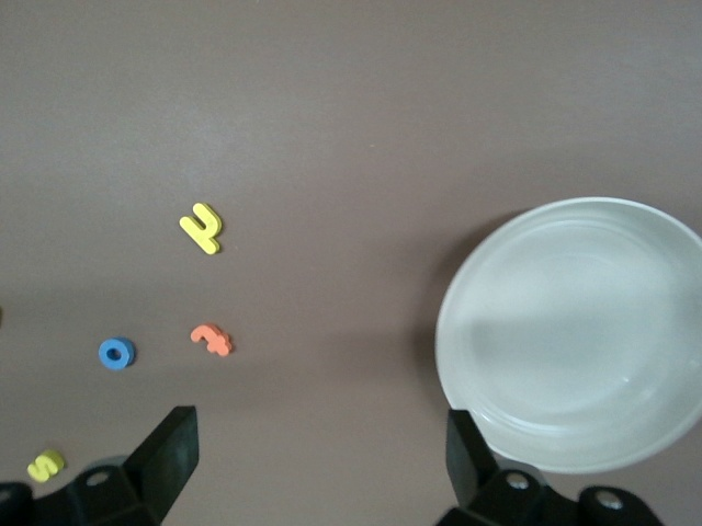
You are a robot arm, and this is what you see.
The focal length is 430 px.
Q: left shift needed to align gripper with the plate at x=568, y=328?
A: Nope
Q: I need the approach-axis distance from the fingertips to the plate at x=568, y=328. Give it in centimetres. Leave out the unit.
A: 14.4
